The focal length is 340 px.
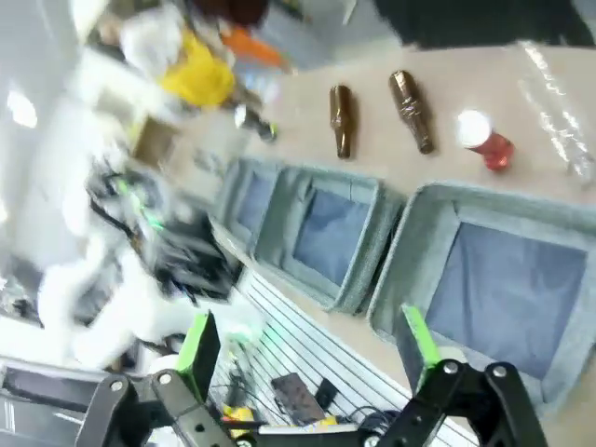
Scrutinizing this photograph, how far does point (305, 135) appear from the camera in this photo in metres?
0.863

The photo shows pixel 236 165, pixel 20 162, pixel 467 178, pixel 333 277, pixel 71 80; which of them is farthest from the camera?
pixel 71 80

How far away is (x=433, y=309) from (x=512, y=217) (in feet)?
0.556

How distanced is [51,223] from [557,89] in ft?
21.105

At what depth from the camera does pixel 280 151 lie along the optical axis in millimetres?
945

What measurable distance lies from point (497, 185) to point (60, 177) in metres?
6.077

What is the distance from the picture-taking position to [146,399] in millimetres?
89

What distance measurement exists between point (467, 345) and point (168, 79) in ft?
7.896

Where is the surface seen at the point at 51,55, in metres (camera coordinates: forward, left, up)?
(3.012, 3.107, 2.217)

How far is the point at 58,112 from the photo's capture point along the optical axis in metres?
4.259

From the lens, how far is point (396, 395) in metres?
0.598

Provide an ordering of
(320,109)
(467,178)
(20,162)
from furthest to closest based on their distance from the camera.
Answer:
(20,162) → (320,109) → (467,178)

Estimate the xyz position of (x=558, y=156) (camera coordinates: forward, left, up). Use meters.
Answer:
(0.359, -0.353, 0.103)

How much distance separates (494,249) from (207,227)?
242.3cm

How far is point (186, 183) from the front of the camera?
229.9cm

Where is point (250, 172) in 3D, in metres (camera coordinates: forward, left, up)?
(1.010, 0.147, 0.180)

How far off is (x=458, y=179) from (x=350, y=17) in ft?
8.982

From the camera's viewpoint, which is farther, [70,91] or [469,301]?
[70,91]

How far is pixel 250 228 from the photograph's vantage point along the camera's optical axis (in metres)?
0.942

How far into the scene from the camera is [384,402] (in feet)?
2.019

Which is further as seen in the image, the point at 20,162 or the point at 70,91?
the point at 70,91

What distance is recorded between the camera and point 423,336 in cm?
11.4

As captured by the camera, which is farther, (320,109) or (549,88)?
(320,109)
